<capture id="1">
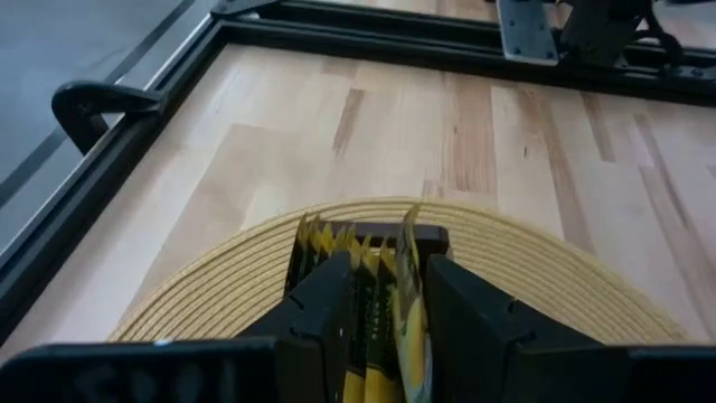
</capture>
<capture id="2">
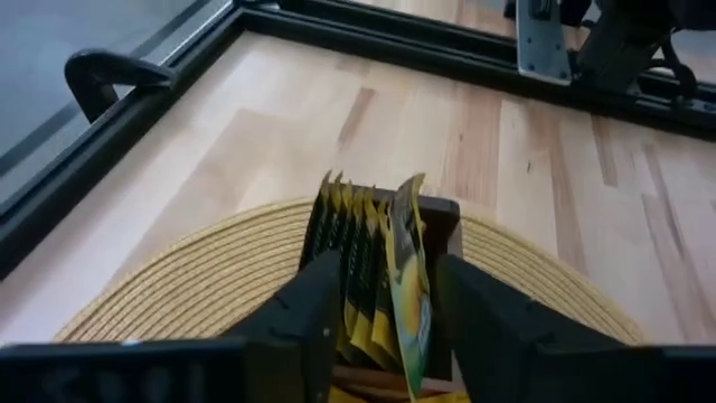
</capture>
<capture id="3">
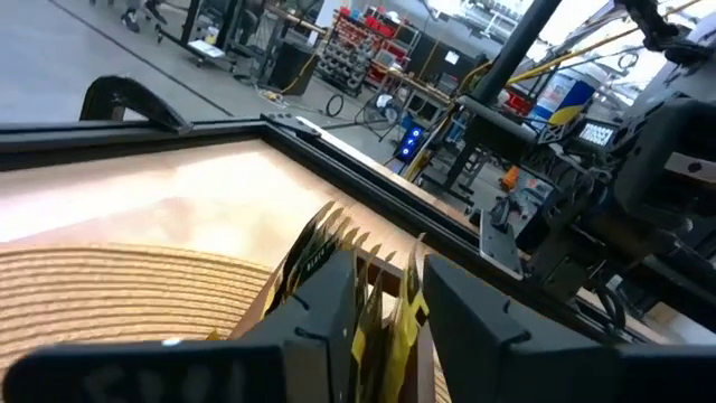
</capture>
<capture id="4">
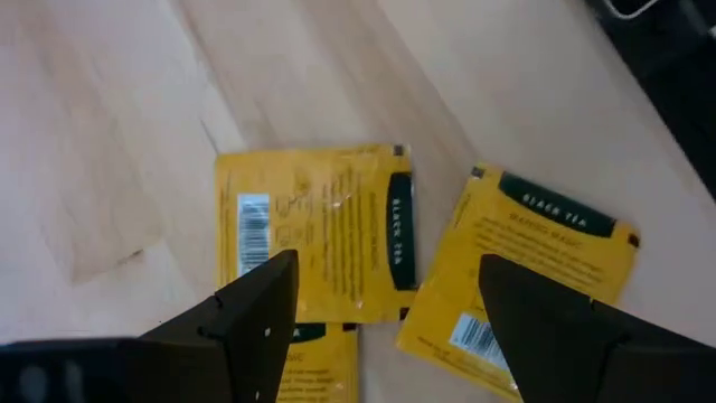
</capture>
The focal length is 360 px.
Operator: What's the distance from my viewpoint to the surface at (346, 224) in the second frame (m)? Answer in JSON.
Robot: {"value_m": 0.147}
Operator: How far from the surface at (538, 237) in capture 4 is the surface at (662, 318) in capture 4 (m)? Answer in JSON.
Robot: {"value_m": 0.055}
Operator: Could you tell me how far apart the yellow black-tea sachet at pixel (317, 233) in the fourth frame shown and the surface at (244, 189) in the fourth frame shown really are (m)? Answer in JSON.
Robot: {"value_m": 0.033}
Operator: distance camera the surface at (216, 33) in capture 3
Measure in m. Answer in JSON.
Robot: {"value_m": 3.592}
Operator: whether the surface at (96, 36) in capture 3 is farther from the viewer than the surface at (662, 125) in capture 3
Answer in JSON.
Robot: {"value": true}
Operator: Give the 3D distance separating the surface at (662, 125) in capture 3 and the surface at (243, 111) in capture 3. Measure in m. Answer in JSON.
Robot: {"value_m": 3.121}
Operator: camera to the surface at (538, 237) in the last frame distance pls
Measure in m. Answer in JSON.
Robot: {"value_m": 0.131}
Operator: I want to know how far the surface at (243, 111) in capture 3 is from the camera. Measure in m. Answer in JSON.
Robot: {"value_m": 3.000}
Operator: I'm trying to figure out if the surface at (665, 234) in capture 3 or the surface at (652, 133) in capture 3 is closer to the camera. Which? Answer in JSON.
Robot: {"value": "surface at (652, 133) in capture 3"}
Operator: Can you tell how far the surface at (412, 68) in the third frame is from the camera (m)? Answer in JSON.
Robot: {"value_m": 4.484}
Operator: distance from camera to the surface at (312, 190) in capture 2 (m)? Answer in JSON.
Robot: {"value_m": 0.260}
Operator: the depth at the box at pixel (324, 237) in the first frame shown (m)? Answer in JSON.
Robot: {"value_m": 0.144}
